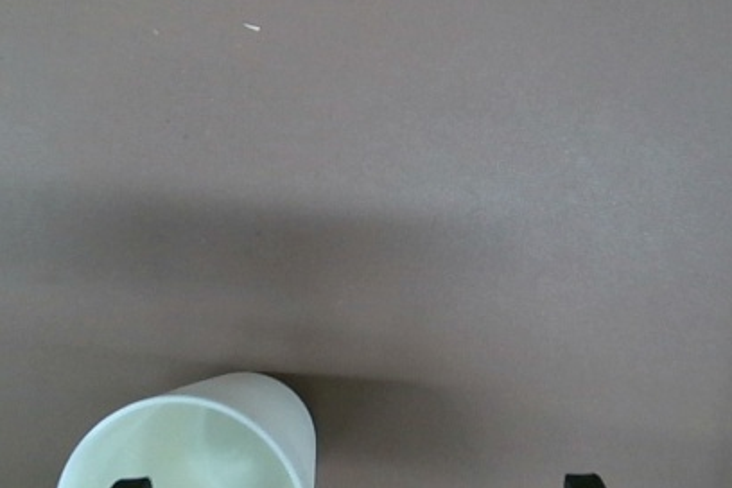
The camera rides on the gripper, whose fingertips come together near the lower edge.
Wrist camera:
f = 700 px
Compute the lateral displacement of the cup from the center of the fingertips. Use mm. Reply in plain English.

59 millimeters to the left.

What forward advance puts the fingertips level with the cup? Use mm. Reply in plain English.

111 millimeters ahead.

